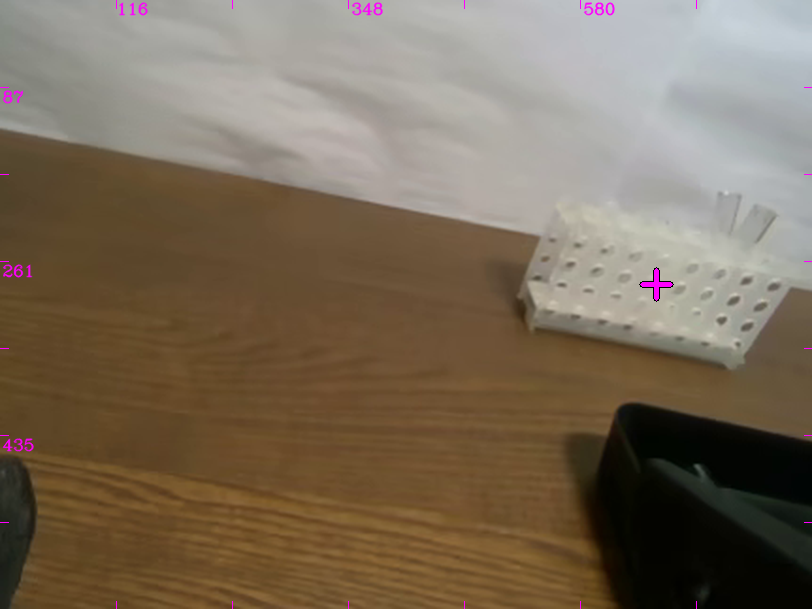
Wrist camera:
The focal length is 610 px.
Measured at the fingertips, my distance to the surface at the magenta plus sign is 17.4 inches.
